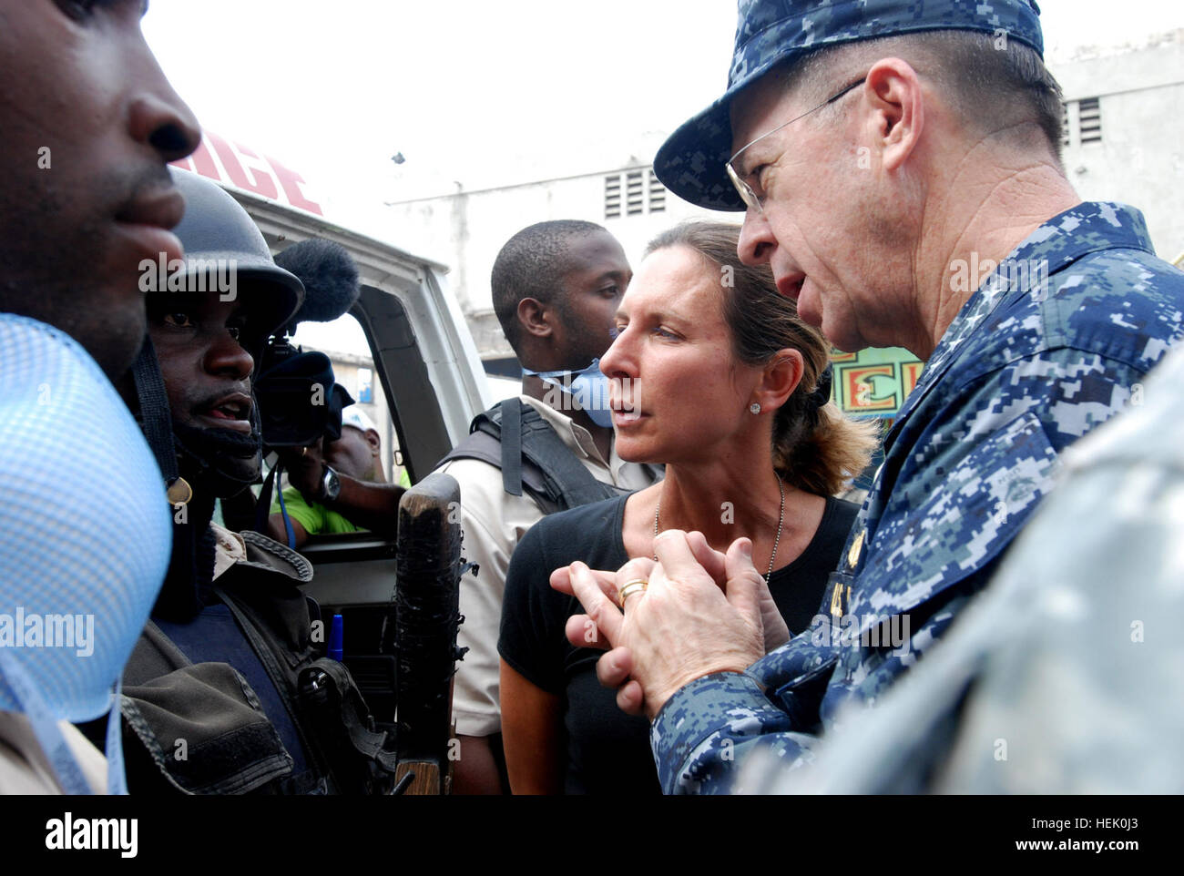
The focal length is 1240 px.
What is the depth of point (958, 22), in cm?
90.0
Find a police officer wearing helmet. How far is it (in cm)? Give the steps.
Location: (219, 573)
Endpoints: (196, 176), (238, 791)
Size in pixels = √((238 − 196)² + (791 − 176)²) = 616 px
Physical size ≈ 56.9 cm
Distance from the camera = focal length × physical size / size in pixels = 1240 × 56.9 / 616 = 114.5 cm
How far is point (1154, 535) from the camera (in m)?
0.51
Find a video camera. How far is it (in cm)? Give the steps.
Location: (300, 371)
Endpoints: (290, 446), (326, 240)
Size in pixels = √((326 − 290)² + (446 − 240)²) = 209 px
Physical size ≈ 25.3 cm
Distance from the camera = focal length × physical size / size in pixels = 1240 × 25.3 / 209 = 150.1 cm
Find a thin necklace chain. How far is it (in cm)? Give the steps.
Location: (774, 541)
Endpoints: (654, 524), (780, 531)
Size in pixels = √((780 − 654)² + (531 − 524)²) = 126 px
Physical size ≈ 12.7 cm
Distance from the camera = focal length × physical size / size in pixels = 1240 × 12.7 / 126 = 125.0 cm
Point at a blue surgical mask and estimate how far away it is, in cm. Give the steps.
Location: (583, 390)
Endpoints: (524, 368), (611, 409)
Size in pixels = √((611 − 524)² + (409 − 368)²) = 96 px
Physical size ≈ 12.3 cm
Distance from the camera = focal length × physical size / size in pixels = 1240 × 12.3 / 96 = 158.9 cm
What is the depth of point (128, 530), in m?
0.67
